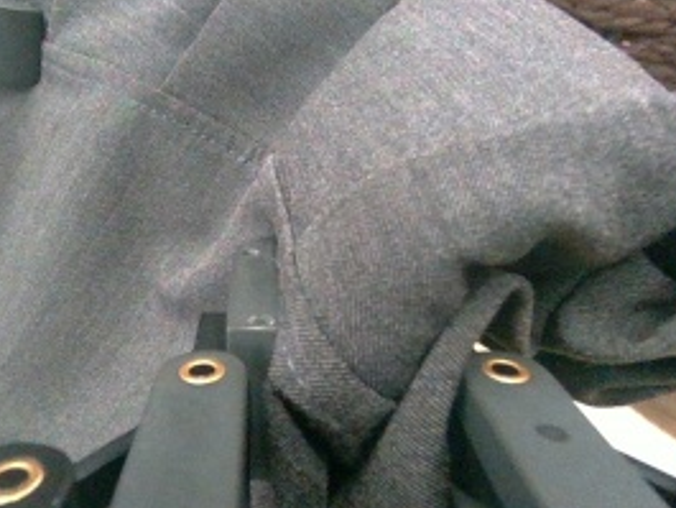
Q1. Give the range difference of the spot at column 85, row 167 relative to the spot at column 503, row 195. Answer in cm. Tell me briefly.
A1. Around 5.9 centimeters deeper.

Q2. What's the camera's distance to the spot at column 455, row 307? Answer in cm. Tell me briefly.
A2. Roughly 7.2 centimeters from the viewpoint.

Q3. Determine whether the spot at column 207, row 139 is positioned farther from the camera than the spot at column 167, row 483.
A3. Yes

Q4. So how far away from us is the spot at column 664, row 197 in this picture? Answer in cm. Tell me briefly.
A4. Approximately 6.7 centimeters.

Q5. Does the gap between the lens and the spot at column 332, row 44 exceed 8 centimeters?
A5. Yes

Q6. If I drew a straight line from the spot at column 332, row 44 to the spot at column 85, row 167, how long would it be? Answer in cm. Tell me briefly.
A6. About 6.7 centimeters, straight-line.

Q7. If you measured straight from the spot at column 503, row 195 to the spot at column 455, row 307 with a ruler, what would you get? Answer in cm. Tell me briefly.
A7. The distance is about 1.5 centimeters.

